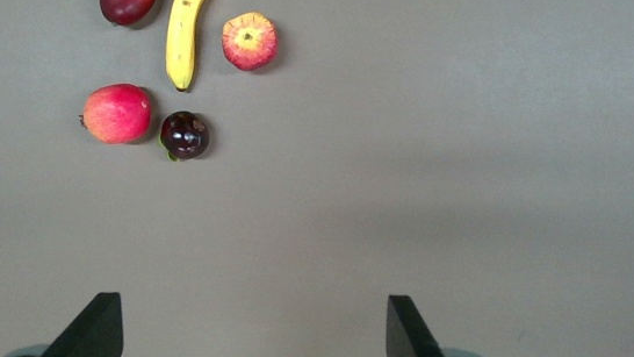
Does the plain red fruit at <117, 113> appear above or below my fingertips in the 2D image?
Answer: above
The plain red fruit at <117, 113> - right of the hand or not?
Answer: no
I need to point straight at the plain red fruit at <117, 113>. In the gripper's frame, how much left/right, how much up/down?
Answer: left 187 mm, up 71 mm
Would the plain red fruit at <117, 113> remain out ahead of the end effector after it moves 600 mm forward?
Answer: no
